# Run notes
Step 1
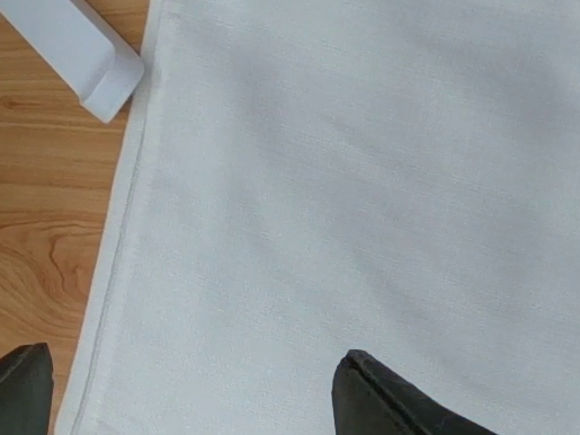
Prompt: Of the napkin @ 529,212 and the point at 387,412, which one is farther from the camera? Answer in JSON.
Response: {"value": "napkin @ 529,212"}

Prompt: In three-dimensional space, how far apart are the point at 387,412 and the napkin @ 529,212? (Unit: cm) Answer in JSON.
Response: {"value_cm": 19.2}

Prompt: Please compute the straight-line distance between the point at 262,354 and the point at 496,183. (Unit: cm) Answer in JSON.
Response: {"value_cm": 11.7}

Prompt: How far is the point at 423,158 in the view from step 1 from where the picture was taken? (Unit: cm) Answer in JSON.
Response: {"value_cm": 29.4}

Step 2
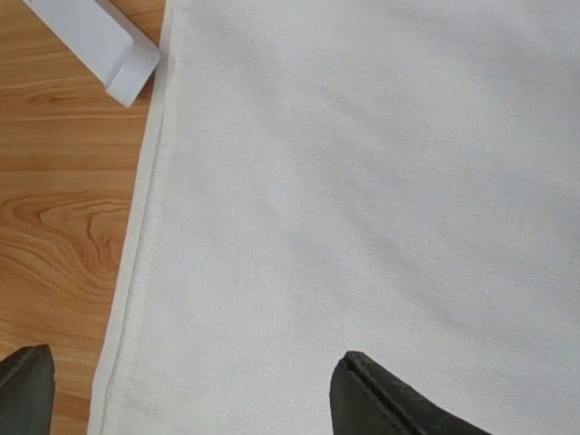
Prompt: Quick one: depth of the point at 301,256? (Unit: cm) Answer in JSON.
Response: {"value_cm": 34.0}

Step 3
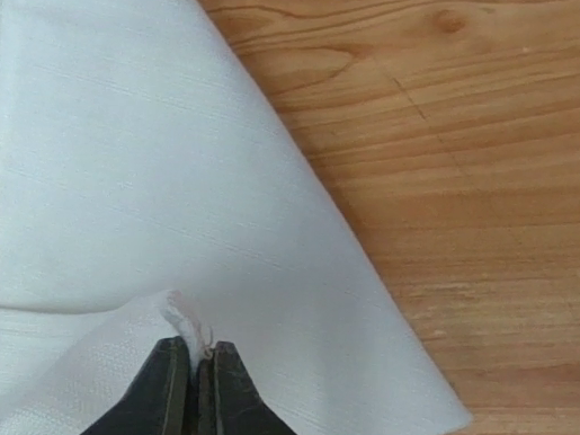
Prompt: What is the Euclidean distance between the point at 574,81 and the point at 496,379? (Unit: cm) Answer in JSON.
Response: {"value_cm": 9.3}

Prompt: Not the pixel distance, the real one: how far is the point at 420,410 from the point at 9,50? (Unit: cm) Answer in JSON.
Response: {"value_cm": 18.6}

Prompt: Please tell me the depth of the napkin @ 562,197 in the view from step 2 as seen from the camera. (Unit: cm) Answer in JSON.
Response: {"value_cm": 29.3}

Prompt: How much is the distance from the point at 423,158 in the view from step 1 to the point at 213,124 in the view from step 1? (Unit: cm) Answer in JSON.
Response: {"value_cm": 9.2}

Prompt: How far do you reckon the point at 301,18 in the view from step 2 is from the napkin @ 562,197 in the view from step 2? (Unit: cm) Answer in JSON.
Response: {"value_cm": 13.9}

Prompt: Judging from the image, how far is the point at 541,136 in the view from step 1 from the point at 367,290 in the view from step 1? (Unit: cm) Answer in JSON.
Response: {"value_cm": 8.6}

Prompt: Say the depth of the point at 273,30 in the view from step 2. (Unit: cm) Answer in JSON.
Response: {"value_cm": 35.1}

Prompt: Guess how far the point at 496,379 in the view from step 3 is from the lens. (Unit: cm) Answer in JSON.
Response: {"value_cm": 22.5}

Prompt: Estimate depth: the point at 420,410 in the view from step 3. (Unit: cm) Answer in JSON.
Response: {"value_cm": 21.6}

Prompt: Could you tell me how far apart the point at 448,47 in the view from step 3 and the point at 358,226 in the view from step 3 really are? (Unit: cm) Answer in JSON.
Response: {"value_cm": 6.2}

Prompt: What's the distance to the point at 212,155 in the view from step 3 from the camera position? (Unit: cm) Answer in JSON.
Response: {"value_cm": 24.1}

